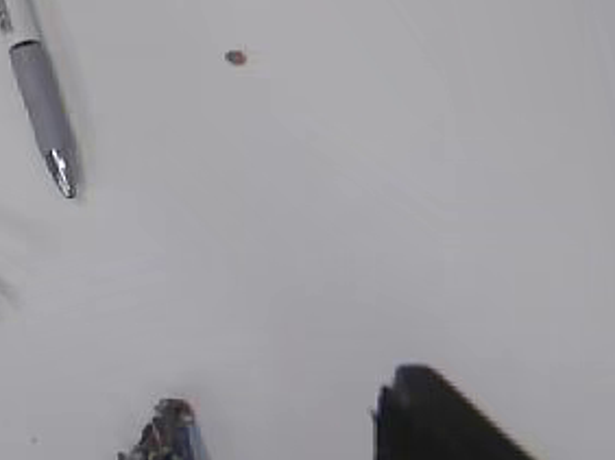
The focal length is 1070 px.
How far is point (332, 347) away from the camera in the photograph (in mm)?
340

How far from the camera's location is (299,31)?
358 millimetres

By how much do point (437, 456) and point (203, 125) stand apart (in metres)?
0.26

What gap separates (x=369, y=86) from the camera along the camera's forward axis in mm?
354

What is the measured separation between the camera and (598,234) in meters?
0.34

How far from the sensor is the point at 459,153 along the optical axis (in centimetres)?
34.9

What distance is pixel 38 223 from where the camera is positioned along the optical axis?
350 mm

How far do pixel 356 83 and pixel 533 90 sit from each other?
0.181 feet

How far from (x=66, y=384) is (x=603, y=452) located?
0.16m

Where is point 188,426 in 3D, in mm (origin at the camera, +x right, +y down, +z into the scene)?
(-37, 61, 334)

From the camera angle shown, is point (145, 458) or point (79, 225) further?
point (79, 225)

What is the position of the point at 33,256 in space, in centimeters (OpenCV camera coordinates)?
(-9.0, 0.9, 34.8)

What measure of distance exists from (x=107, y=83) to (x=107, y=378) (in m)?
0.10

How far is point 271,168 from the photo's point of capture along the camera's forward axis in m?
0.35

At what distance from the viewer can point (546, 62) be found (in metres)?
0.35

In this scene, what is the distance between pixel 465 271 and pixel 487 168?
3.3 centimetres

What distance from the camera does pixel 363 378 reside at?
33.8 cm

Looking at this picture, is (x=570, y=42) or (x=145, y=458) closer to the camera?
(x=145, y=458)

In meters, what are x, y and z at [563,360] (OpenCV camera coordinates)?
(0.076, 0.039, 0.337)

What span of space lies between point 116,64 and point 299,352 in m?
0.12
